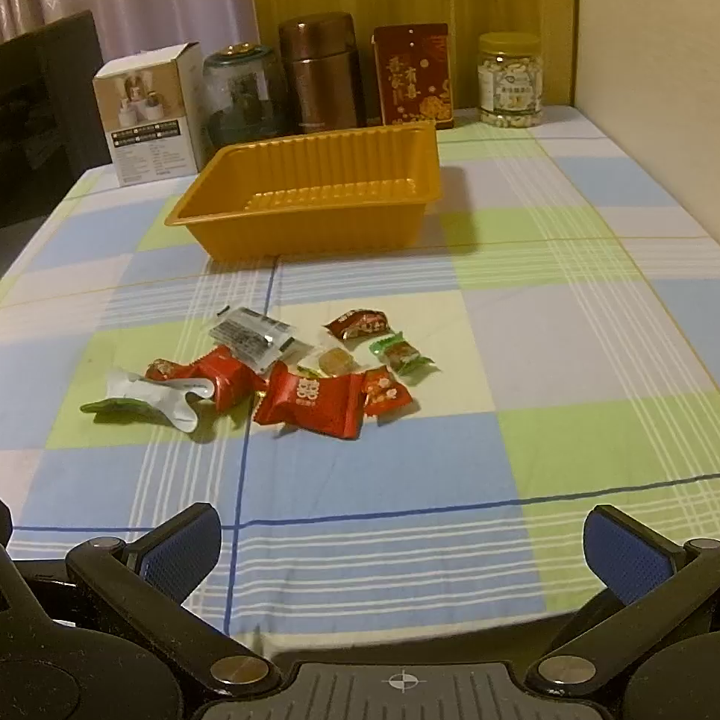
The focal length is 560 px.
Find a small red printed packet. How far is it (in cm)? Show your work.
Pixel: (327, 406)
Endpoints: (266, 391), (362, 407)
Size in the image = sqrt((362 - 266)^2 + (407 - 391)^2) = 97 px
Actual size: about 6.6 cm
Depth = focal length * actual size / size in the image = 560 * 6.6 / 97 = 38.1 cm
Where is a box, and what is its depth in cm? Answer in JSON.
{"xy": [152, 92], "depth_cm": 64.5}
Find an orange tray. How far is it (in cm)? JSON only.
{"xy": [368, 180], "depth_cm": 65.9}
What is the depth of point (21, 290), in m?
0.551
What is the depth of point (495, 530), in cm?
31.1
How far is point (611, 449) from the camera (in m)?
0.346
